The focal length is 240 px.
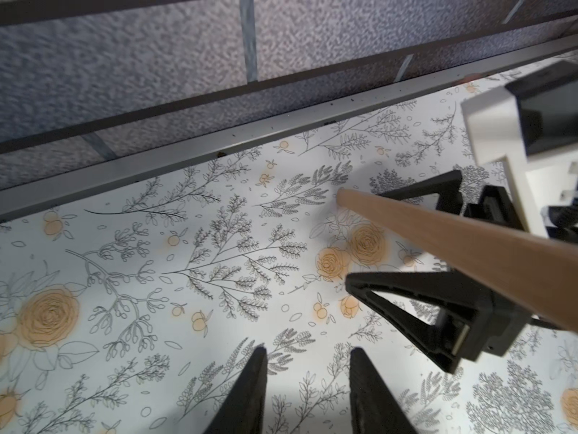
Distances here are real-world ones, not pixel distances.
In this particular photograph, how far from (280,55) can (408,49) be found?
0.561 ft

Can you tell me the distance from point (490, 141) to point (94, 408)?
11.53 inches

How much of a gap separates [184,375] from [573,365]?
35.1 cm

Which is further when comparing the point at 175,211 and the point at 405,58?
the point at 405,58

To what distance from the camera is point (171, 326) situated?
19.9 cm

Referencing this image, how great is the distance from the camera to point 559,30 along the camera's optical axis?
374 mm

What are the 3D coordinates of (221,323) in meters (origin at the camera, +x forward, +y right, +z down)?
(0.202, -0.053, 0.081)

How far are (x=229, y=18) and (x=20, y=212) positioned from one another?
0.750 ft

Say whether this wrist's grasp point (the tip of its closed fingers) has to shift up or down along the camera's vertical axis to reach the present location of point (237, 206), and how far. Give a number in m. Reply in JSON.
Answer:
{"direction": "up", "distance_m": 0.059}

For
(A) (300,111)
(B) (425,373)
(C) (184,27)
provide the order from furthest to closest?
(A) (300,111) > (B) (425,373) > (C) (184,27)

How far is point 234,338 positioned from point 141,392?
7.1 centimetres

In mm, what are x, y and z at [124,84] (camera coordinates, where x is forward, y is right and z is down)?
(198, -127, -97)

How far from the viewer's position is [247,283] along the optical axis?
213mm

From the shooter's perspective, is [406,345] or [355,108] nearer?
[406,345]

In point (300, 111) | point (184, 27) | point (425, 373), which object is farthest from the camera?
point (300, 111)

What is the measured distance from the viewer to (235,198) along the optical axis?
0.767ft

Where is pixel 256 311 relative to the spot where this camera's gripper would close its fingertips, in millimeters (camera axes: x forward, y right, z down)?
(111, -33, 24)

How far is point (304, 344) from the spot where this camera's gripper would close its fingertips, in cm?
11.8

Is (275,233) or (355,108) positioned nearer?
(275,233)

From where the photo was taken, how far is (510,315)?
108 millimetres

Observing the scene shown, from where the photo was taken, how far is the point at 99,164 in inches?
9.86

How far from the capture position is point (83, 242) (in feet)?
0.693

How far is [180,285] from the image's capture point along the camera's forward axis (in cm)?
20.8

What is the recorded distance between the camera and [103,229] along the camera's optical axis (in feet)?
0.707

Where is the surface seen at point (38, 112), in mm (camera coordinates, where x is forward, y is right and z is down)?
(192, -184, -72)

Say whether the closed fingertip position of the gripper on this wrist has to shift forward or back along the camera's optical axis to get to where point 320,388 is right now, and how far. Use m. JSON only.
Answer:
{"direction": "back", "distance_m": 0.026}

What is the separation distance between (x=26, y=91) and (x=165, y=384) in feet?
0.706
